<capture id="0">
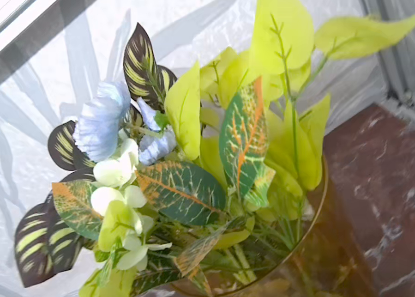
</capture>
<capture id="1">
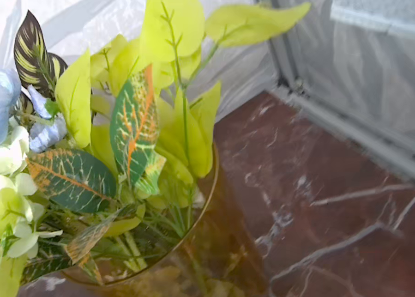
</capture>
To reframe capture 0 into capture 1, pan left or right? right
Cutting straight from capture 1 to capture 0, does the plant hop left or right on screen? right
